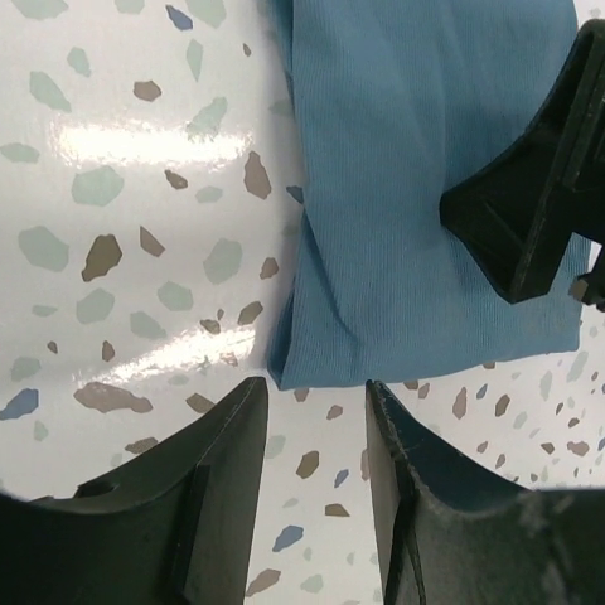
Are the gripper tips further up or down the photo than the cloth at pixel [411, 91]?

down

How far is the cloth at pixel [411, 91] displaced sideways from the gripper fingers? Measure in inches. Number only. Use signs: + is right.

1.7

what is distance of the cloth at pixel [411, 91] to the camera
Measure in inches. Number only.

9.2

